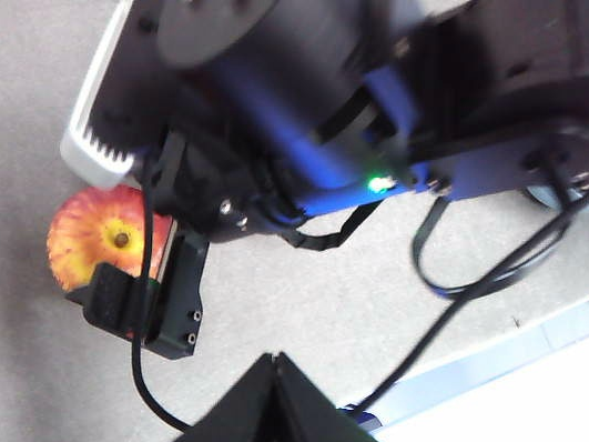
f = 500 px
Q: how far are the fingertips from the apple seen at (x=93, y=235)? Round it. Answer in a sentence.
Distance is 20 cm.
